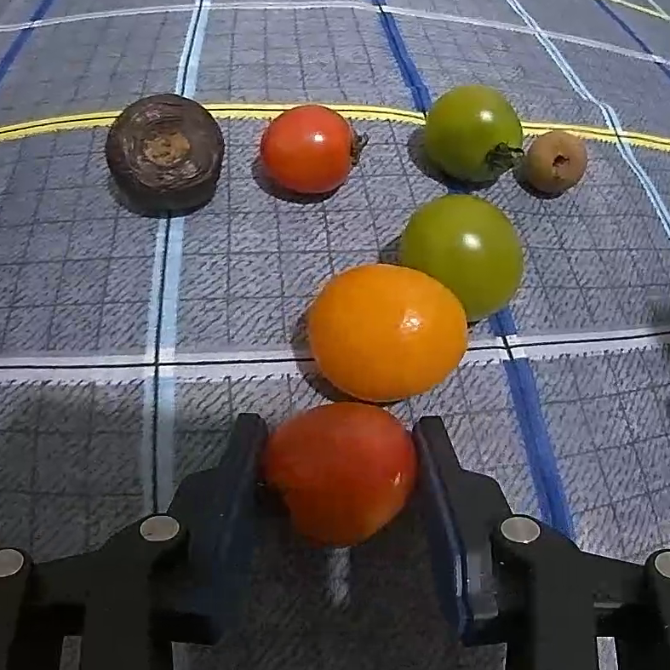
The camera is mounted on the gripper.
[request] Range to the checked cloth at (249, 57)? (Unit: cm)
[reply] 22.7cm
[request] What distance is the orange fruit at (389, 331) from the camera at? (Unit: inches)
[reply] 4.7in
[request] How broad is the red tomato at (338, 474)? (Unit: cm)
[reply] 3.1cm
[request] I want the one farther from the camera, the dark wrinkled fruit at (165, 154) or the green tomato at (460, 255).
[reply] the dark wrinkled fruit
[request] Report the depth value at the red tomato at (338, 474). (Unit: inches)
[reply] 3.9in
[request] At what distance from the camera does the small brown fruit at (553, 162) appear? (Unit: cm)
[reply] 18.4cm
